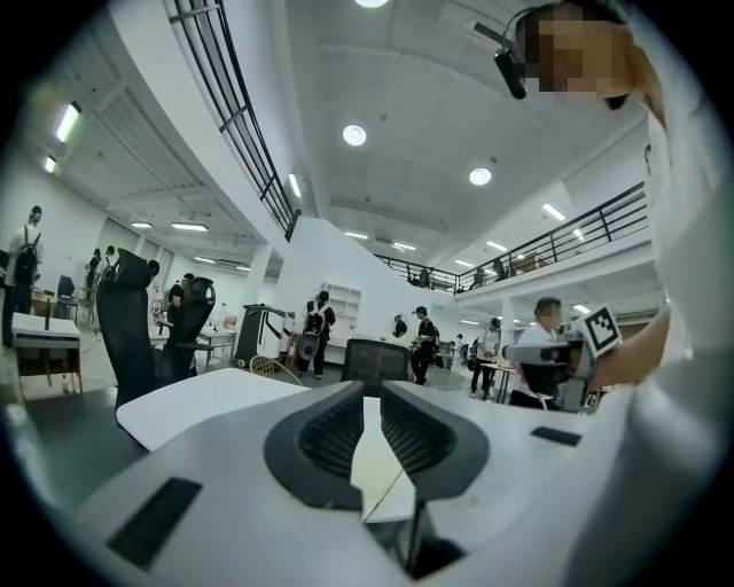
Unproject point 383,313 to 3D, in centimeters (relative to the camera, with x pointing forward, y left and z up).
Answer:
(412.2, -39.1, -48.0)

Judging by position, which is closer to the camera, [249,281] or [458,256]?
[249,281]

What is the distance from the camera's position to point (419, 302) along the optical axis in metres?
4.410

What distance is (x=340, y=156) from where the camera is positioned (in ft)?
14.788

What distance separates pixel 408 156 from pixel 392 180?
1082 mm

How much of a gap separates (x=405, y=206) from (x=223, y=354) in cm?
716.6

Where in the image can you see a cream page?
(376,471)

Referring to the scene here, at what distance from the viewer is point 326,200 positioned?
20.686 ft

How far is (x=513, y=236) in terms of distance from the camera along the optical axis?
5432 mm

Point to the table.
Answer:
[196, 400]

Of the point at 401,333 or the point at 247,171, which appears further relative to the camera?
the point at 401,333

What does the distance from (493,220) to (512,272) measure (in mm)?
2524

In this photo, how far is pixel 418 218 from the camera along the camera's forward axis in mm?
6554

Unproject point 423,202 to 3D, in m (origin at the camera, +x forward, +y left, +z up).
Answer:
(5.667, -2.043, 3.325)

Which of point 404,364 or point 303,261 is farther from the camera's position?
point 303,261

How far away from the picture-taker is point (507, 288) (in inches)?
140.55

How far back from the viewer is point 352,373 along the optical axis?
116.5 centimetres

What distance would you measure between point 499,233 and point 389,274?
16.708 ft

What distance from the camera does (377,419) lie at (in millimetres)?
582
